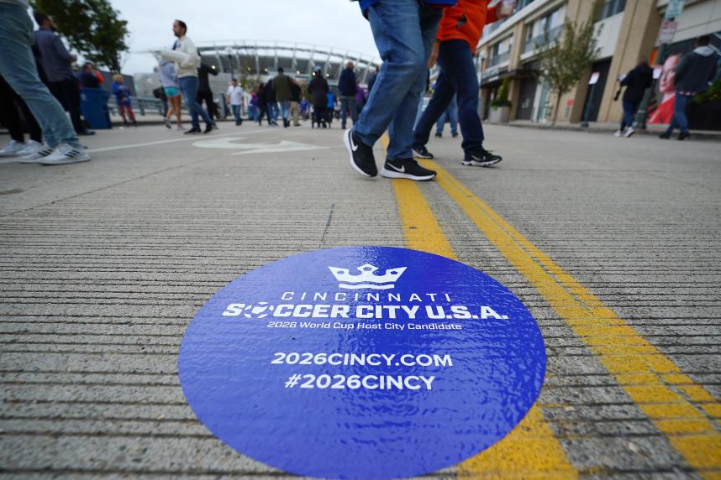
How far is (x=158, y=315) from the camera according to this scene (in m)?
1.16

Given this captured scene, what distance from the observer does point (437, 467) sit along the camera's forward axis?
647mm

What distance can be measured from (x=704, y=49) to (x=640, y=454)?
44.2ft

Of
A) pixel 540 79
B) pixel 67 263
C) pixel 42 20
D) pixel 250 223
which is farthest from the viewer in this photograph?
pixel 540 79

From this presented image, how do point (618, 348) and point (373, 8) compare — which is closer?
point (618, 348)

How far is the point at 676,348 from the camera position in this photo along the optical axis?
3.20ft

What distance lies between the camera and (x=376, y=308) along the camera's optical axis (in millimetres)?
1131

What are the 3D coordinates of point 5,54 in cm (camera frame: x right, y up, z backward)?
(-330, 173, -346)

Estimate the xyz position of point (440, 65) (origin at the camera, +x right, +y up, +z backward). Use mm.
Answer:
(902, 1950, -3917)

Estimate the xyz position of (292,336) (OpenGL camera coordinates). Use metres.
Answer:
(-0.19, -0.27, -1.00)

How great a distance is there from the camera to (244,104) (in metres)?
22.9

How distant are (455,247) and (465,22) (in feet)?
9.43

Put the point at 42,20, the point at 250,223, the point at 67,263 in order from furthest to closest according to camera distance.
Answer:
the point at 42,20 → the point at 250,223 → the point at 67,263

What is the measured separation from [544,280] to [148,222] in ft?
6.79

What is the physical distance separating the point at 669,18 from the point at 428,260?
16208 mm

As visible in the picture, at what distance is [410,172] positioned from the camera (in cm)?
321

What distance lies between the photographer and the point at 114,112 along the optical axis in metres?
17.4

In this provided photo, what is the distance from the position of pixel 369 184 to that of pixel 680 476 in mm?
2642

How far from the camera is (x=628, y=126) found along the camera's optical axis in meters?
11.3

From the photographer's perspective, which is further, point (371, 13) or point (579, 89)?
point (579, 89)

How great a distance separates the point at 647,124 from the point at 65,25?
30297 mm

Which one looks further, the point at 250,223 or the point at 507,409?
the point at 250,223

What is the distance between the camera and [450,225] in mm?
2008
